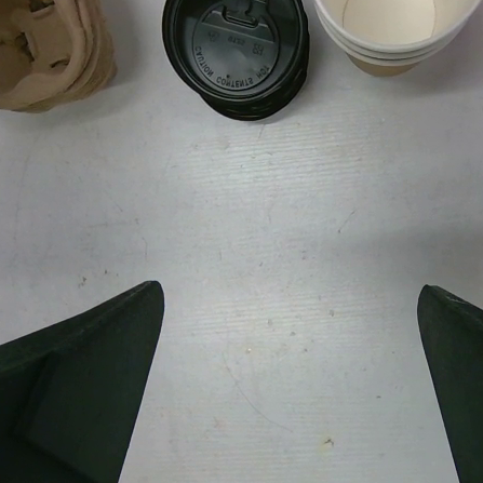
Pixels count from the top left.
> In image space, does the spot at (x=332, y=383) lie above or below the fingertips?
below
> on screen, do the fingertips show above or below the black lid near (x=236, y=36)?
below
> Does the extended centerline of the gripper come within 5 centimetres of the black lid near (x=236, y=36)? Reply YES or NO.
YES
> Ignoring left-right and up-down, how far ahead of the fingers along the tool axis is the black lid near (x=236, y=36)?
about 19.9 centimetres
